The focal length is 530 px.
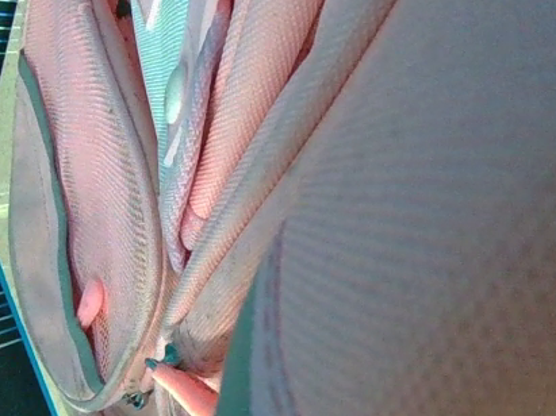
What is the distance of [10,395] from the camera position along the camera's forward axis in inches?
27.79

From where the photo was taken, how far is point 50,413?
0.723 meters

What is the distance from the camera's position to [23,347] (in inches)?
29.11

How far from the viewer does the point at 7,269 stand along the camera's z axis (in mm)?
693

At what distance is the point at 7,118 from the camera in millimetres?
551

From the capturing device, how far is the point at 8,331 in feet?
2.424
